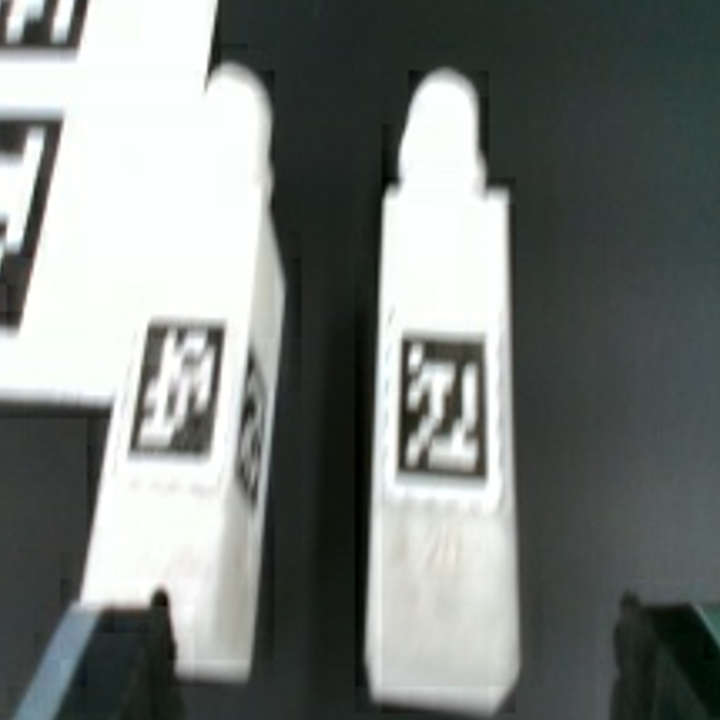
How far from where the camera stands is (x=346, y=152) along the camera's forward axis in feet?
0.552

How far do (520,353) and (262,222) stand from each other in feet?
0.245

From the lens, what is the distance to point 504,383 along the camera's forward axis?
0.115m

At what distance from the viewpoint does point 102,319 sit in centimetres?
16.0

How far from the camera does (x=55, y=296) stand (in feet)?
0.535

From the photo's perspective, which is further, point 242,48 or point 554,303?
point 242,48

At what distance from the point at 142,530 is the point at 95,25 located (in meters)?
0.122

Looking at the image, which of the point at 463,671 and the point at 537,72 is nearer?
the point at 463,671

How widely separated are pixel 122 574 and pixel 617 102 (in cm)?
15.9

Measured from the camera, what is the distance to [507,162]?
16.4 cm

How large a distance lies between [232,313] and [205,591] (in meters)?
0.036

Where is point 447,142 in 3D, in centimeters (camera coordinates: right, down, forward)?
(2.2, -3.2, 13.6)

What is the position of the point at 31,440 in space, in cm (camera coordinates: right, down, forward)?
(-9.5, 1.3, 15.4)

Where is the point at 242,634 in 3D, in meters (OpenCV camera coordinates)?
(-0.028, 0.037, 0.125)

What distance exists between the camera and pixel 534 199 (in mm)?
161

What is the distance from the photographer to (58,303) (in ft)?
0.533

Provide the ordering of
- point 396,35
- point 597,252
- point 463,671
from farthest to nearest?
1. point 396,35
2. point 597,252
3. point 463,671

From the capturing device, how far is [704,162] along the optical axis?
0.161 meters

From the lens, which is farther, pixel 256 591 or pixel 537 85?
pixel 537 85

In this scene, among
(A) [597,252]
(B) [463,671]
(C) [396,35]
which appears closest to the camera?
(B) [463,671]

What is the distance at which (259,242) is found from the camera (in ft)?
0.430

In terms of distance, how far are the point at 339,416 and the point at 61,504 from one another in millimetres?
79

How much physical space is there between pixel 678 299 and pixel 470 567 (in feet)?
0.295
